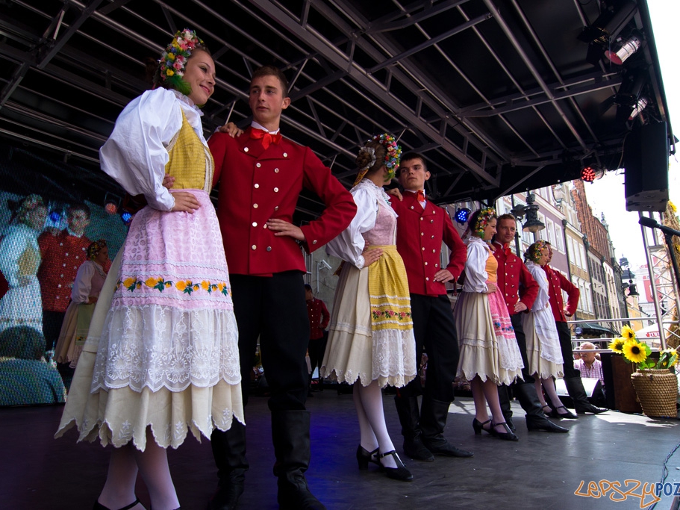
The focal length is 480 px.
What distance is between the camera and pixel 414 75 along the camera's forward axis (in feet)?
20.1

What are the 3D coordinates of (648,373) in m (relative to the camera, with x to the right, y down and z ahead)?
(3.77, 1.45, 5.82)

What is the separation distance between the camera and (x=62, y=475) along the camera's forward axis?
8.06 ft

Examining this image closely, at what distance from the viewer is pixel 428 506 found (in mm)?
1959

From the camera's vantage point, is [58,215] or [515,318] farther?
[58,215]

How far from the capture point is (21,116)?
6.61 m

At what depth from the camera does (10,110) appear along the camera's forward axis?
6.39 m

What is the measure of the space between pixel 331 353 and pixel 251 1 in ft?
11.2

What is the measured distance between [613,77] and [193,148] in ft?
19.7

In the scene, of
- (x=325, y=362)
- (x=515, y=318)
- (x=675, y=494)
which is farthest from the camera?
(x=515, y=318)

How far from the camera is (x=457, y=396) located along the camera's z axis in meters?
8.55

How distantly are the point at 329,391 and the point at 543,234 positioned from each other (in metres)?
20.0

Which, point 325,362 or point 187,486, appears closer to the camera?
point 187,486

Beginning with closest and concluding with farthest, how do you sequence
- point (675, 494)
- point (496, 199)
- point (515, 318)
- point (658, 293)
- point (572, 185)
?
point (675, 494) < point (515, 318) < point (658, 293) < point (496, 199) < point (572, 185)

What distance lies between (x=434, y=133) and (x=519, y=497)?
19.1 ft

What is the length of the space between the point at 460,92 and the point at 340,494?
592 centimetres

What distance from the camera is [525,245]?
22.8 metres

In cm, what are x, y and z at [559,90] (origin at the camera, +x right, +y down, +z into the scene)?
(298, -223, 648)

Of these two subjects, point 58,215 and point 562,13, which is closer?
point 562,13

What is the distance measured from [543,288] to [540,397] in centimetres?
129

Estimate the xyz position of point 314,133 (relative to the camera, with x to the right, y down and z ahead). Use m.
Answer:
(-0.38, -1.80, 7.06)

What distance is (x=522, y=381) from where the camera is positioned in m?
4.47

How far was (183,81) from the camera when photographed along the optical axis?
196cm
